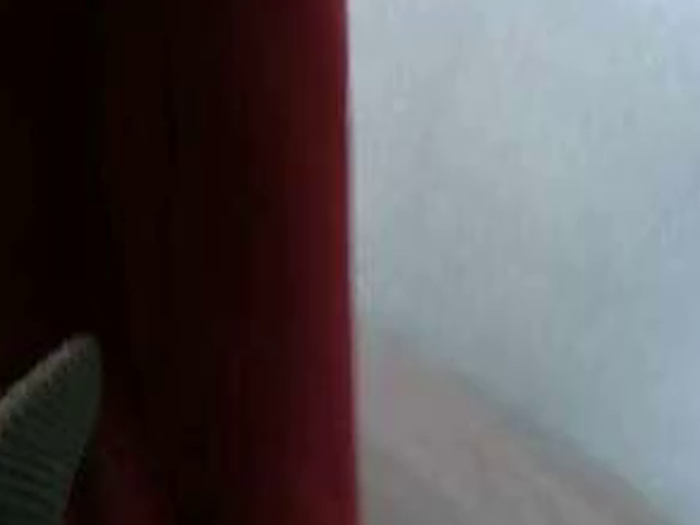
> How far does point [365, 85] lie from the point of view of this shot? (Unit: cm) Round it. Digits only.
55
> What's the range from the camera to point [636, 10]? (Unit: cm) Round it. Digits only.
49
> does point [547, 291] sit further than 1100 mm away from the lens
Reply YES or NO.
NO
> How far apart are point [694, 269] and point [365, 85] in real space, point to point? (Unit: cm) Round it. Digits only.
24
